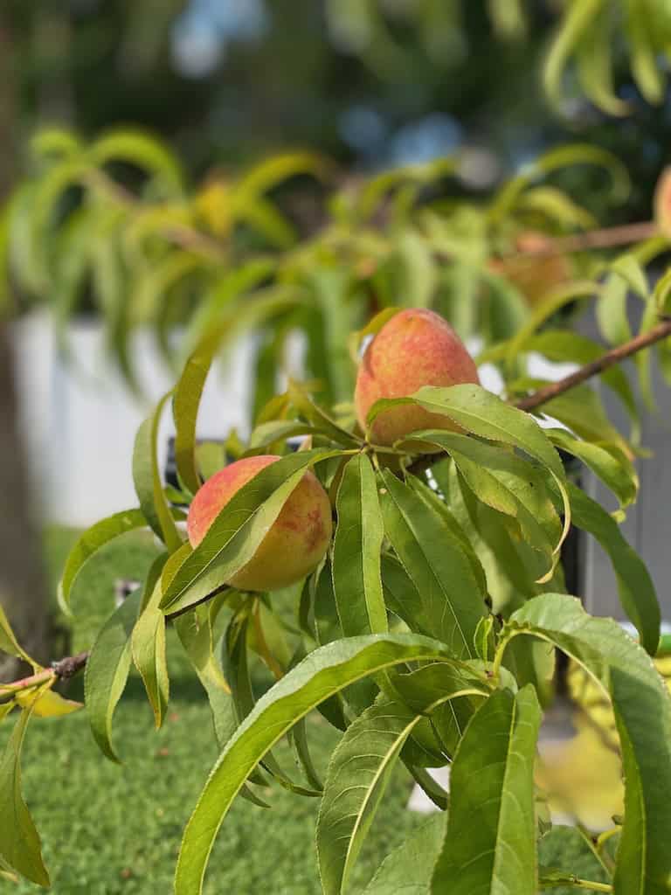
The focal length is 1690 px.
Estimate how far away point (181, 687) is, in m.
0.98
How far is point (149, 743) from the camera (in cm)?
93.9
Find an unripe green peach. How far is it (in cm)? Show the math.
Pixel: (281, 537)
Endpoints: (198, 489), (322, 557)
Span in the image = √((322 - 198)² + (557 - 489)²) = 141 px
Physical span ≈ 5.7 cm
Distance from the camera = focal length · physical span / span in the image = 1690 · 5.7 / 141 = 68.3 cm
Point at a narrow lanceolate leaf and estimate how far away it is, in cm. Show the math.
Pixel: (492, 802)
Endpoints: (480, 893), (508, 691)
Span in the image = √((508 - 480)² + (893 - 691)²) = 204 px
Physical span ≈ 6.8 cm
Distance from the camera = focal length · physical span / span in the image = 1690 · 6.8 / 204 = 56.3 cm
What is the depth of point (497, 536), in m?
0.73
